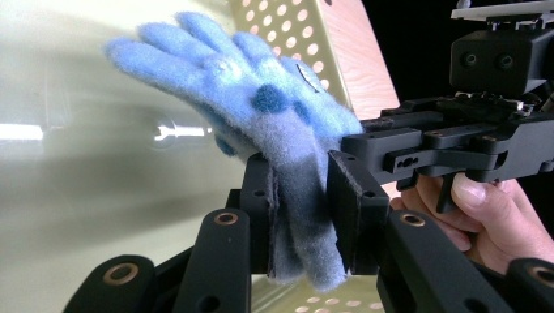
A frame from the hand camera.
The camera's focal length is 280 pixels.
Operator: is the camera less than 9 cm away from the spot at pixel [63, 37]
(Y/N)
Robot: N.
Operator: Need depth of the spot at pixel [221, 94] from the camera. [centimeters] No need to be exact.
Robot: It's about 9 cm away.
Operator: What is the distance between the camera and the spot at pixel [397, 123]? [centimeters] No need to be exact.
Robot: Roughly 16 cm from the viewpoint.
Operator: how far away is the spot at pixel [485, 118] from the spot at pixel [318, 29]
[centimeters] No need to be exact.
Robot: I get 13 cm.
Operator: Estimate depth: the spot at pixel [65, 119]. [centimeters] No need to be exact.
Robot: Its depth is about 14 cm.
